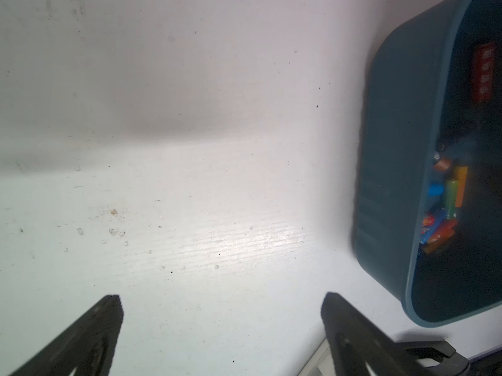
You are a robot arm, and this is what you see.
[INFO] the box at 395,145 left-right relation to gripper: Right
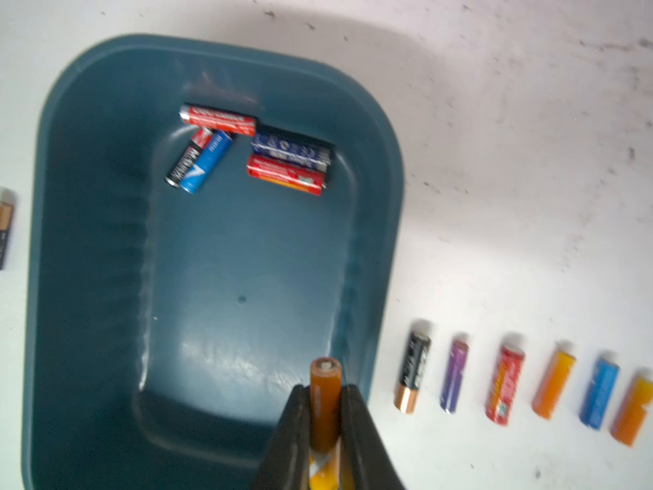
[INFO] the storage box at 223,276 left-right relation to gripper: Left
